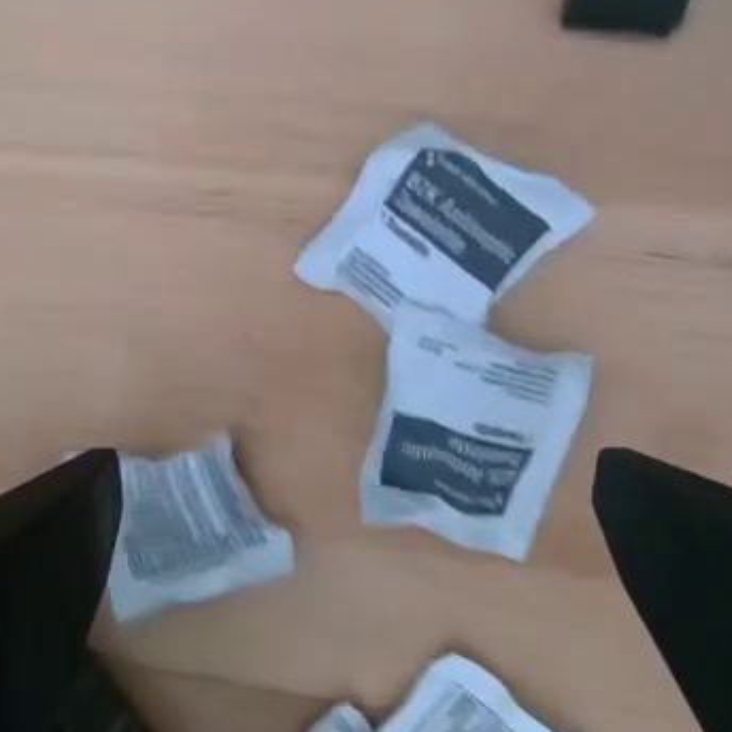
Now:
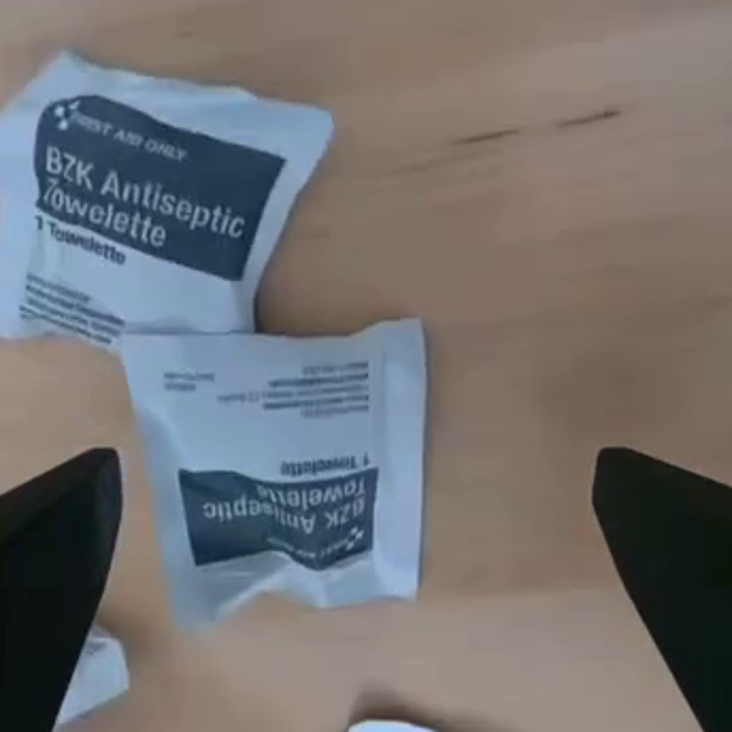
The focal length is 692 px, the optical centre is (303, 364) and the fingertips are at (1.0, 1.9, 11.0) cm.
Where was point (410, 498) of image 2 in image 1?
[544, 483]
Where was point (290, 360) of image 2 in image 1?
[508, 354]
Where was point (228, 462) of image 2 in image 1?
[436, 413]
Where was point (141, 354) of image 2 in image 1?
[411, 319]
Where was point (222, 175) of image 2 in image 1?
[511, 223]
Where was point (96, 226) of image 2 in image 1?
[421, 228]
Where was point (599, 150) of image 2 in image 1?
out of view
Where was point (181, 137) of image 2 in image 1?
[498, 192]
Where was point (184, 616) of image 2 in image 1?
[356, 523]
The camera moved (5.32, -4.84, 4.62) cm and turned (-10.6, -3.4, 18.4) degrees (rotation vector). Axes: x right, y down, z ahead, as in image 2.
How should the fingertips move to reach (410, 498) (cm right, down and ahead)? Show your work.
Match in image 1: (544, 483)
Lens distortion: small
Corrected for the turn = (544, 483) rotated by (10.6, 3.4, -18.4) degrees = (595, 267)
Parallax in y = 267 - 498 = -231 px
Pixels from centre = 267 - 364 = -97 px
Depth = (focal length * move down - pixels from centre * move ahead) / parallax = (692 * (-4.84) - (-97) * 4.62) / (-231) = (-3349.28 - (-448.14)) / (-231) = -2901.14 / (-231) = 12.6 cm
Right of the camera = (x - centre x) * depth / focal length = (410 - 303) * 12.6 / 692 = 1.9 cm
Down from the camera = (y - centre y) * depth / focal length = (498 - 364) * 12.6 / 692 = 2.4 cm
Offset = (right, down, depth) - fingertips = (1.9, 2.4, 12.6) - (1.0, 1.9, 11.0) = (0.9, 0.5, 1.6) cm
Between the fingers? maybe
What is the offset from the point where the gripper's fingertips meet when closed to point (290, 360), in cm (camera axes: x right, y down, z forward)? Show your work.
Match in image 1: (508, 354)
Lens distortion: small
Corrected for the turn = (508, 354) rotated by (10.6, 3.4, -18.4) degrees = (524, 150)
Parallax in x = 524 - 290 = 234 px
Pixels from centre = 524 - 303 = 221 px
Depth = (focal length * move right - pixels from centre * move ahead) / parallax = (692 * 5.32 - 221 * 4.62) / 234 = (3681.44 - 1021.02) / 234 = 2660.42 / 234 = 11.4 cm
Right of the camera = (x - centre x) * depth / focal length = (290 - 303) * 11.4 / 692 = -0.2 cm
Down from the camera = (y - centre y) * depth / focal length = (360 - 364) * 11.4 / 692 = -0.1 cm
Offset = (right, down, depth) - fingertips = (-0.2, -0.1, 11.4) - (1.0, 1.9, 11.0) = (-1.2, -2.0, 0.4) cm
Between the fingers? maybe
